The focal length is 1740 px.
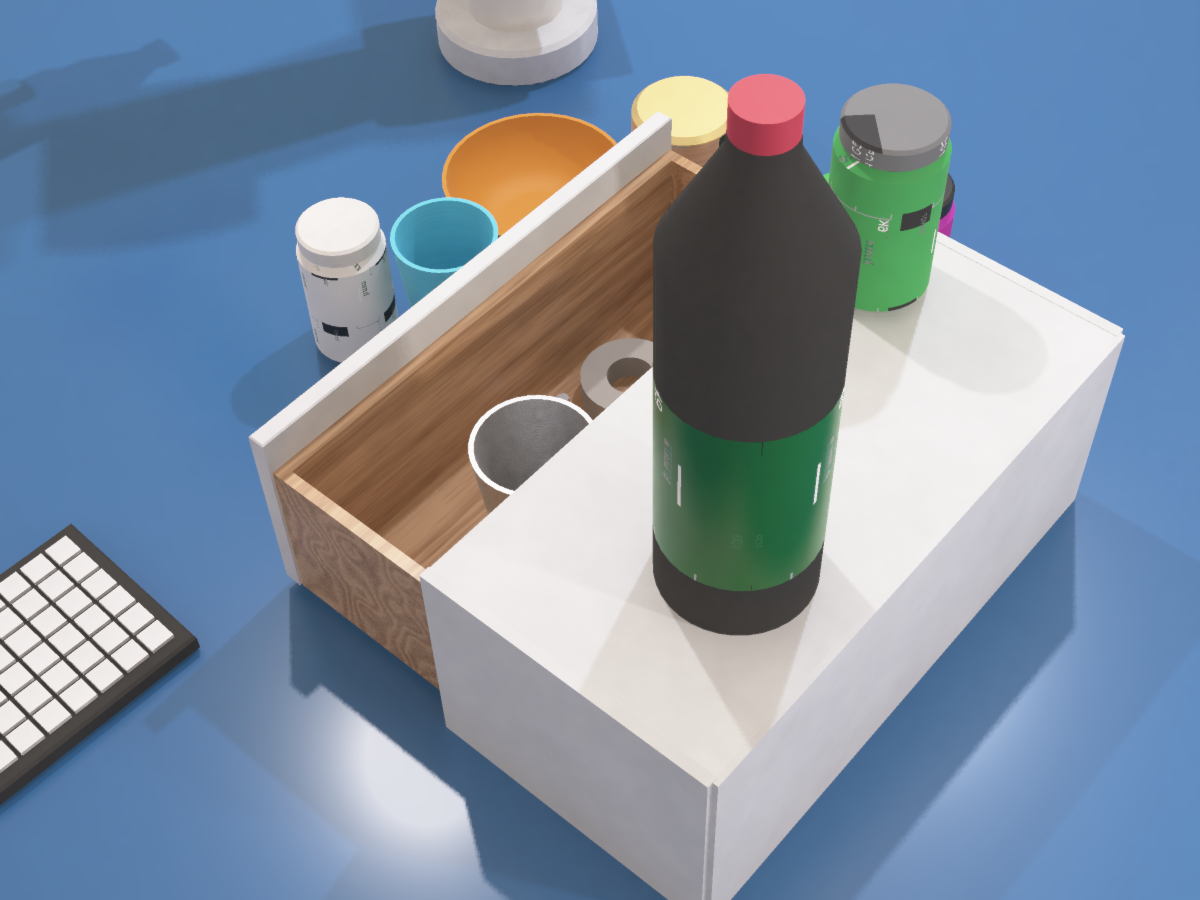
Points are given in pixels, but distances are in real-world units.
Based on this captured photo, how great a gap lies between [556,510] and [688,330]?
9.28 inches

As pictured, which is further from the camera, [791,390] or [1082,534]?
[1082,534]

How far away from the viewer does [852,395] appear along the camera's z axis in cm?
98.9

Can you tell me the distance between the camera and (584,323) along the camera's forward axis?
46.92 inches

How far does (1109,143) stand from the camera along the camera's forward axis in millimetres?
1351

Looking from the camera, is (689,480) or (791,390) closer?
(791,390)

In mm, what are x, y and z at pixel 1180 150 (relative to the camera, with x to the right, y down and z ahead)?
(447, -231, 1344)

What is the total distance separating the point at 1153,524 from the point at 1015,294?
196 millimetres

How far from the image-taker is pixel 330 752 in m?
1.028

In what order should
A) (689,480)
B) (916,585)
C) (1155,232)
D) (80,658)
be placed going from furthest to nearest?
(1155,232)
(80,658)
(916,585)
(689,480)

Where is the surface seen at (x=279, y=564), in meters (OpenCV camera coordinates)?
(-0.205, 0.073, 1.115)

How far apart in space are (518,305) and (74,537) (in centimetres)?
32.0

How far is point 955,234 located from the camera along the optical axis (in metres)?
1.291

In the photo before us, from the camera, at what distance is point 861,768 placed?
101.3 centimetres

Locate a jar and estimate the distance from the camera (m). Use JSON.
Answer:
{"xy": [892, 187], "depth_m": 0.946}

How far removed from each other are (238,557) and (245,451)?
0.088 meters

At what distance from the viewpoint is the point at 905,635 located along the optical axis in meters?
0.968

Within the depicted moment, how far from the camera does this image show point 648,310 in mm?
1235
